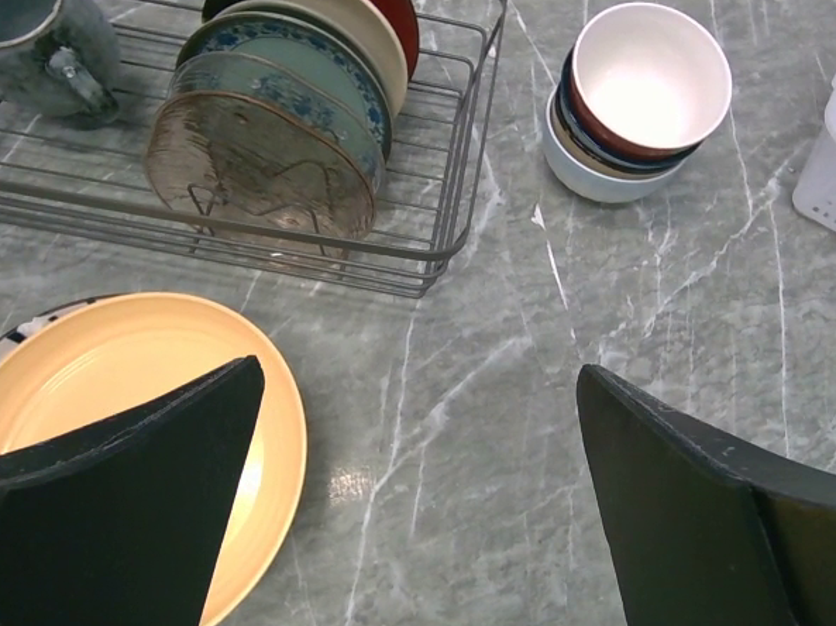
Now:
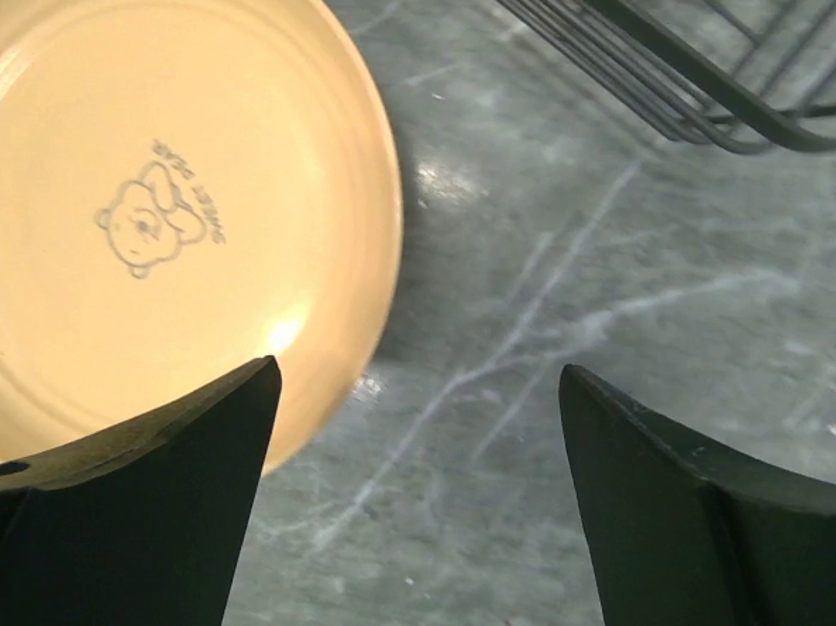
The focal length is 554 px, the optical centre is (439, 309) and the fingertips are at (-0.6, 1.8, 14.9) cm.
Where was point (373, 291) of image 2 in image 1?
[294, 450]
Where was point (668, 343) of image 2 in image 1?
[484, 402]
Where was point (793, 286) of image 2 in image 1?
[528, 341]
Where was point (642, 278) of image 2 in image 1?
[449, 375]
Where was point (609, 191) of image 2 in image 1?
[406, 340]
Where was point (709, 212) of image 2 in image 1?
[463, 326]
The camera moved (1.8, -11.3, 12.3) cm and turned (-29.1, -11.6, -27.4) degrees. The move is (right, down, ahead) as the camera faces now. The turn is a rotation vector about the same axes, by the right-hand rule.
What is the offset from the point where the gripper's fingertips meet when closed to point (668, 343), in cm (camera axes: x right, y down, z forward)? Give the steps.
Match in image 1: (484, 402)
Lens distortion: small
Corrected for the turn = (484, 402) rotated by (29.1, 11.6, 27.4) degrees = (620, 161)
Shift in y = 161 - 343 = -182 px
Pixels from centre = 161 - 309 = -148 px
Depth = (focal length × move down - pixels from centre × move ahead) / shift = (554 × (-11.3) - (-148) × 12.3) / (-182) = (-6260.2 - (-1820.4)) / (-182) = -4439.8 / (-182) = 24.4 cm
Right of the camera = (x - centre x) × depth / focal length = (668 - 439) × 24.4 / 554 = 10.1 cm
Down from the camera = (y - centre y) × depth / focal length = (343 - 309) × 24.4 / 554 = 1.5 cm
Offset = (right, down, depth) - fingertips = (10.1, 1.5, 24.4) - (-0.6, 1.8, 14.9) = (10.7, -0.3, 9.5) cm
Would closing now pinch that exact spot? no
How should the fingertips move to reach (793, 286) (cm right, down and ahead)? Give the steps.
Match in image 1: (528, 341)
Lens distortion: small
Corrected for the turn = (528, 341) rotated by (29.1, 11.6, 27.4) degrees = (704, 122)
Shift in y = 122 - 286 = -164 px
Pixels from centre = 122 - 309 = -187 px
Depth = (focal length × move down - pixels from centre × move ahead) / shift = (554 × (-11.3) - (-187) × 12.3) / (-164) = (-6260.2 - (-2300.1)) / (-164) = -3960.1 / (-164) = 24.1 cm
Right of the camera ≈ 15.6 cm
Down from the camera ≈ -1.0 cm
Offset = (right, down, depth) - fingertips = (15.6, -1.0, 24.1) - (-0.6, 1.8, 14.9) = (16.2, -2.8, 9.2) cm
Would closing now pinch that exact spot? no
